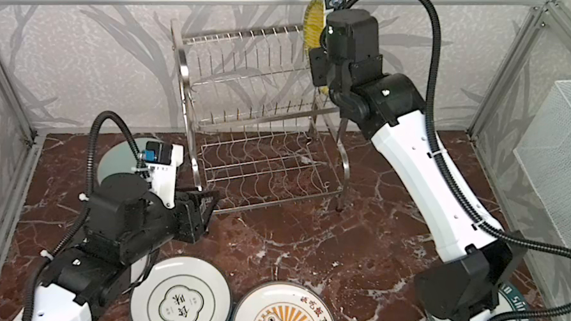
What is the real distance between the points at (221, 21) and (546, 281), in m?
0.91
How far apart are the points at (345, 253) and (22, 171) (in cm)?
83.3
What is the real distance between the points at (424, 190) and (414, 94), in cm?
12.6
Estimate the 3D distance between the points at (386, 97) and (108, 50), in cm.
72.6
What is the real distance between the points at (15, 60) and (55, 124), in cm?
21.5
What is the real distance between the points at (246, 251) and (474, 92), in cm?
72.0
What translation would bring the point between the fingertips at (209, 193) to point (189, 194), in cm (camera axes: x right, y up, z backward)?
-2.4, 0.2, 8.1
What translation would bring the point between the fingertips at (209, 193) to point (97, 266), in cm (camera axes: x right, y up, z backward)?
-12.2, -7.8, 20.0
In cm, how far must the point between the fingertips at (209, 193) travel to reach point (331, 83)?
25.6
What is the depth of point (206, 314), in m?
0.92
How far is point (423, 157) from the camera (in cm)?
56.7
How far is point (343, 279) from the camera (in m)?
0.97
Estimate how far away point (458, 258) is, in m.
0.52
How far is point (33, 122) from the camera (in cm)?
124.9
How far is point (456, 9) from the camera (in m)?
1.03
